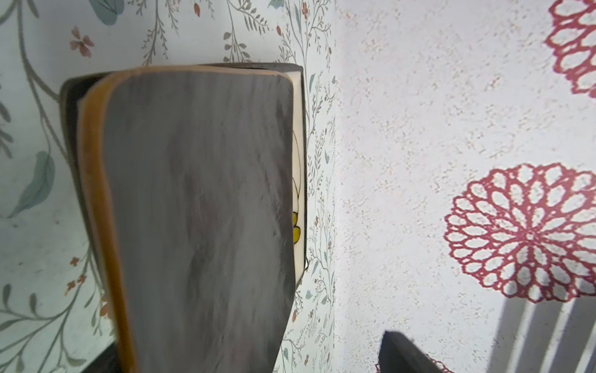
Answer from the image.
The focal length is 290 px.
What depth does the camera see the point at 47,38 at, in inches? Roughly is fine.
The point at 47,38 sits about 4in away.
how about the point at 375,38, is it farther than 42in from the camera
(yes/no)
no
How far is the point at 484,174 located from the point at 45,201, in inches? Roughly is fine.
roughly 20in
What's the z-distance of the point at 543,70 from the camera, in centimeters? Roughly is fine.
Somewhere near 40cm.
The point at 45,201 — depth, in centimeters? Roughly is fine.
Roughly 11cm.
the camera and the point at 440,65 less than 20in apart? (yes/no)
yes
